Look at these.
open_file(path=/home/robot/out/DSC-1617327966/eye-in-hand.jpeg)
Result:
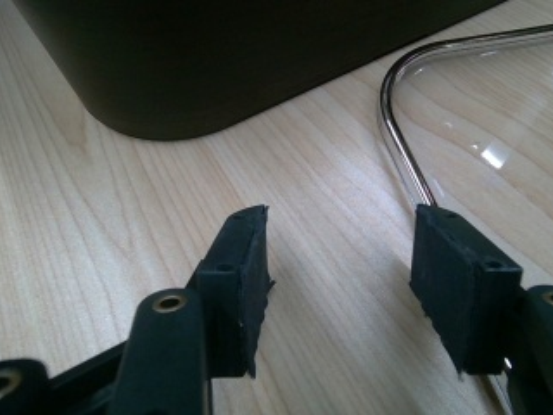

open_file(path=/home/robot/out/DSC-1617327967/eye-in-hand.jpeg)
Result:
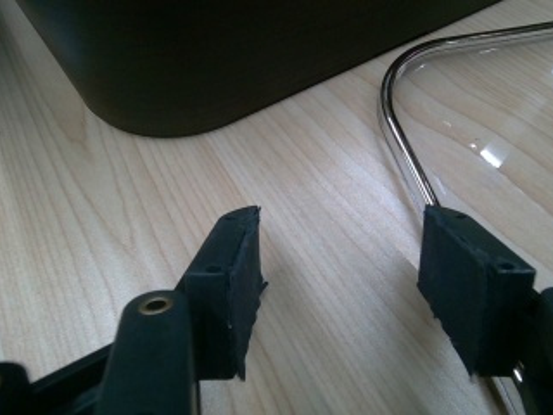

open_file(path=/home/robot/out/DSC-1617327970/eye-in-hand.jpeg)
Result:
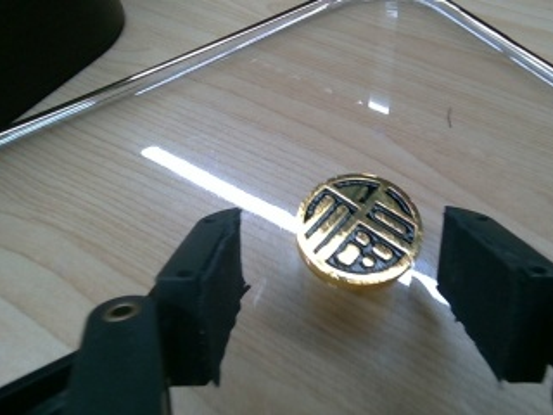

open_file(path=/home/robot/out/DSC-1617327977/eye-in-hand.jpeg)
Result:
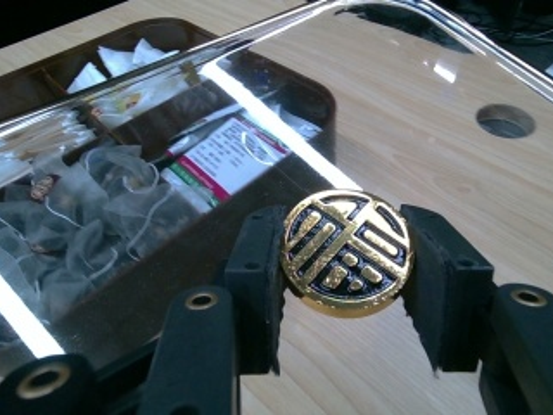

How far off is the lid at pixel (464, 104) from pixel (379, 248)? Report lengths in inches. About 12.2 inches, straight-line.
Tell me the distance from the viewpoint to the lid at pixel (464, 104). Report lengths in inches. Around 13.3 inches.
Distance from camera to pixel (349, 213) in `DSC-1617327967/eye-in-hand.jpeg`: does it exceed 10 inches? no
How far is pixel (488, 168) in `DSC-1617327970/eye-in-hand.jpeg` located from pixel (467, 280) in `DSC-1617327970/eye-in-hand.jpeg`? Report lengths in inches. About 3.0 inches apart.
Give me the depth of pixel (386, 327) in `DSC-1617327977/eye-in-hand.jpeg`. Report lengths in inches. 8.4 inches.
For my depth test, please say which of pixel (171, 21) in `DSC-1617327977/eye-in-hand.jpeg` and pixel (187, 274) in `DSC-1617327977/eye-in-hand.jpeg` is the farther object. Probably pixel (171, 21) in `DSC-1617327977/eye-in-hand.jpeg`.
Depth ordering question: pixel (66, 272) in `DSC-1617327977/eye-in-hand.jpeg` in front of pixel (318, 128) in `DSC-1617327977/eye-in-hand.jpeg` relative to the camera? yes
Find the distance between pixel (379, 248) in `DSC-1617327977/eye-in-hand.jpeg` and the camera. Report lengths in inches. 3.5 inches, roughly.
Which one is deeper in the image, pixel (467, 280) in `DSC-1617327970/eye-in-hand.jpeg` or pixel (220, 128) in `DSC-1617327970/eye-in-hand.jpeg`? Pixel (220, 128) in `DSC-1617327970/eye-in-hand.jpeg` is further away.
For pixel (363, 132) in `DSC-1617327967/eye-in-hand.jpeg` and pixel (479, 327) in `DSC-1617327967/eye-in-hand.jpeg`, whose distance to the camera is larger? pixel (363, 132) in `DSC-1617327967/eye-in-hand.jpeg`
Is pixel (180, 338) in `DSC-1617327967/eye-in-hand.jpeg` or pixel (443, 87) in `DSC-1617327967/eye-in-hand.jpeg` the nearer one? It's pixel (180, 338) in `DSC-1617327967/eye-in-hand.jpeg`.
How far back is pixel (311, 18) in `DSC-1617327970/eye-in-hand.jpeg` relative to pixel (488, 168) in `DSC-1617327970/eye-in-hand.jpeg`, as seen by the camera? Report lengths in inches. My estimate is 2.4 inches.
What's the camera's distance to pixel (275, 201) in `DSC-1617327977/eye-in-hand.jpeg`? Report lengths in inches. Estimated at 9.2 inches.
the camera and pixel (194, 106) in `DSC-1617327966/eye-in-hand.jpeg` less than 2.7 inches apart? no
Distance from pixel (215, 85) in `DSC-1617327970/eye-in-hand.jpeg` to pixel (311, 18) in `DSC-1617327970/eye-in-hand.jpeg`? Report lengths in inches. Around 2.7 inches, point to point.
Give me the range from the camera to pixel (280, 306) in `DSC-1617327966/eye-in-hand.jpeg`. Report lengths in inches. It's about 4.1 inches away.
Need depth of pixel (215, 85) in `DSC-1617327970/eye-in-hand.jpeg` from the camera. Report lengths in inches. 6.8 inches or so.
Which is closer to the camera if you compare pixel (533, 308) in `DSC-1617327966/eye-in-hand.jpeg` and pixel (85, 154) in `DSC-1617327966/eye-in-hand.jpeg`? I'd say pixel (533, 308) in `DSC-1617327966/eye-in-hand.jpeg`.
